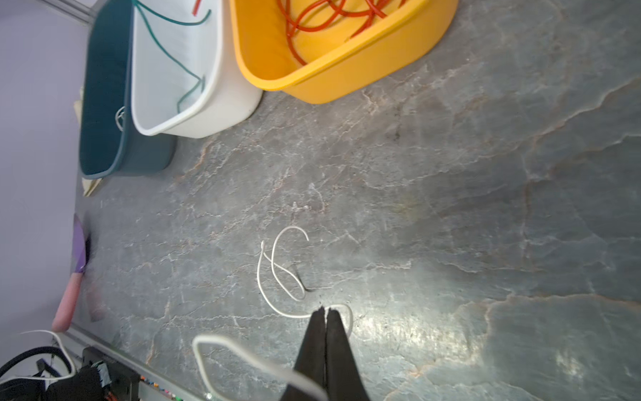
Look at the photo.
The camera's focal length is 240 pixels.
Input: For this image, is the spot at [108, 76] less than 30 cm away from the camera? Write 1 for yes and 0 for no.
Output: 0
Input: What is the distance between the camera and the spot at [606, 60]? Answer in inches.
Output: 4.8 in
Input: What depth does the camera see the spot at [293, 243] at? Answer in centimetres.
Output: 22.8 cm
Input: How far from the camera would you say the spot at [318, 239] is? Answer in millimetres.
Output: 214 mm
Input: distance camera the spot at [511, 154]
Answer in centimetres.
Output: 14.4 cm
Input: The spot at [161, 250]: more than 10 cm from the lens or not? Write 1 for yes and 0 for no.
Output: 1
